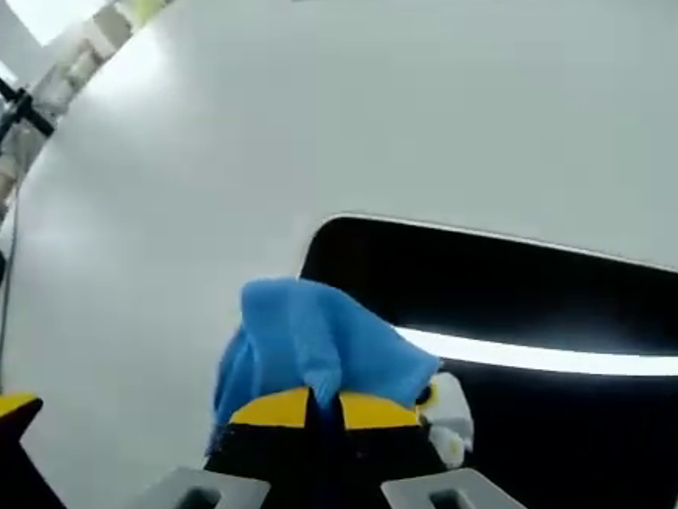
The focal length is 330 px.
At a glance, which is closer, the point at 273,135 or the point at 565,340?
the point at 565,340

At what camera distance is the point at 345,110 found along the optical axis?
0.671ft

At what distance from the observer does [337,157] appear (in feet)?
0.62

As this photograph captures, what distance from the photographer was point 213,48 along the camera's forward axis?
12.24 inches

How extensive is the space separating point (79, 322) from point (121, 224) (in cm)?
8.6

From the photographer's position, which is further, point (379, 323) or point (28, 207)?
point (28, 207)

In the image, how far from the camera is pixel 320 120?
0.21 metres

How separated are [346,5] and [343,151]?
0.23 meters

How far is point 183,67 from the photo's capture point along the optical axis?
12.23 inches

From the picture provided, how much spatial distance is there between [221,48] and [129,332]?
317 millimetres

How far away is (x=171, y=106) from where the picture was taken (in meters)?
0.27

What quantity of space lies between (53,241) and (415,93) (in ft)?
1.19

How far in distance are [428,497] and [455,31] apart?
0.30 metres

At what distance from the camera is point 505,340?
4.79 inches

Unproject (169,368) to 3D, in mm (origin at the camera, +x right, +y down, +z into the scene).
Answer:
(-92, 65, 157)

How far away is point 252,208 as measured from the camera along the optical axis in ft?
0.62

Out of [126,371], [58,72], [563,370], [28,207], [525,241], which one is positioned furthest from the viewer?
[58,72]

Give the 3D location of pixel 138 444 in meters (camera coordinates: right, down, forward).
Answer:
(-0.112, 0.112, 0.140)

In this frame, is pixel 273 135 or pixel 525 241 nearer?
pixel 525 241

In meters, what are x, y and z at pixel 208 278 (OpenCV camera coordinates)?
(-0.073, 0.014, 0.175)

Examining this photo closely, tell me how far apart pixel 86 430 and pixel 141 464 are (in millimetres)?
61

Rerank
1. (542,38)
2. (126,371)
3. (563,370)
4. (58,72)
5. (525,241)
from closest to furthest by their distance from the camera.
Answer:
(563,370) → (525,241) → (126,371) → (542,38) → (58,72)

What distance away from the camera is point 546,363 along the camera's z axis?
112mm
